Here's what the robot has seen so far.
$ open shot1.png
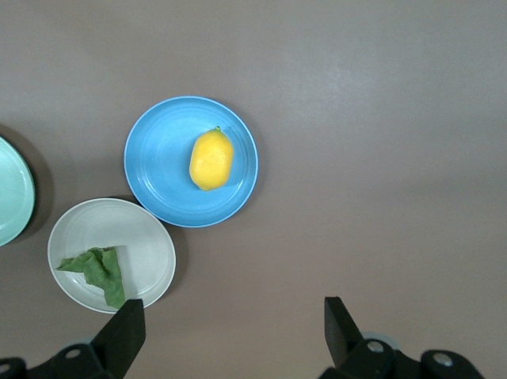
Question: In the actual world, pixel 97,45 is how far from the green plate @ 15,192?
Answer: The distance is about 0.25 m.

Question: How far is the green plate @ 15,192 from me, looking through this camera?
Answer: The depth is 0.46 m.

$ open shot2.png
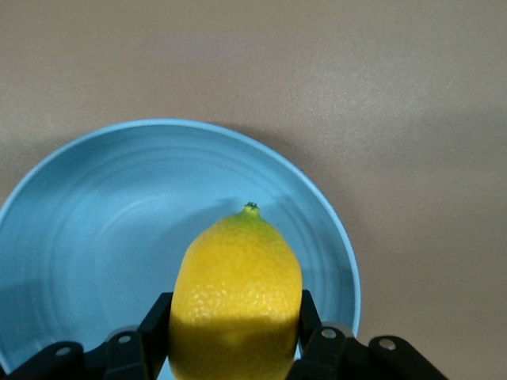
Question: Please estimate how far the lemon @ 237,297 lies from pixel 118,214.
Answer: roughly 0.09 m

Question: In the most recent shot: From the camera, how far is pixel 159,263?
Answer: That's 0.18 m.

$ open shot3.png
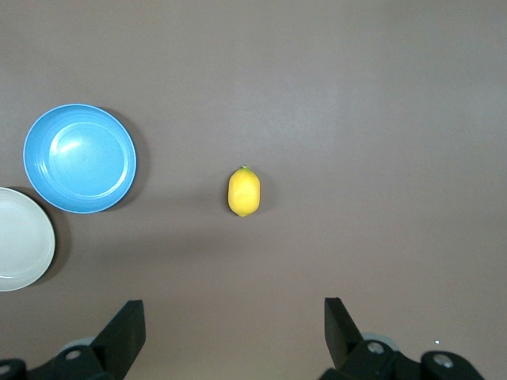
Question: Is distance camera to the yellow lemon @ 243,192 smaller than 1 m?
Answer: Yes

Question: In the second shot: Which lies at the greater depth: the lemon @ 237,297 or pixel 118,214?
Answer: Looks like pixel 118,214.

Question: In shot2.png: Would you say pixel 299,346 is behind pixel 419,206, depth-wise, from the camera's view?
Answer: No

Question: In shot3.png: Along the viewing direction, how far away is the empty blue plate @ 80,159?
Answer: The camera is 0.57 m from the empty blue plate @ 80,159.

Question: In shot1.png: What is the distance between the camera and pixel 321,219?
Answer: 0.51 m.

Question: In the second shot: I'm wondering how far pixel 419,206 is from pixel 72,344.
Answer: About 0.18 m apart.

